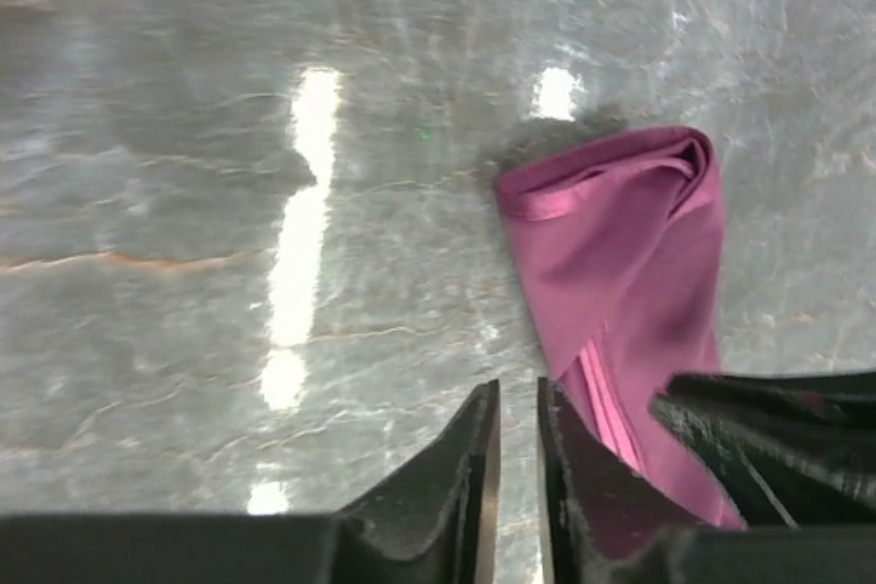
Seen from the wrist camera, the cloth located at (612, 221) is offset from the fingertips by 31 millimeters right.
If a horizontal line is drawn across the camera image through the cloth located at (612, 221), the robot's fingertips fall below it.
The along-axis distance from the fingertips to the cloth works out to 86 millimeters.
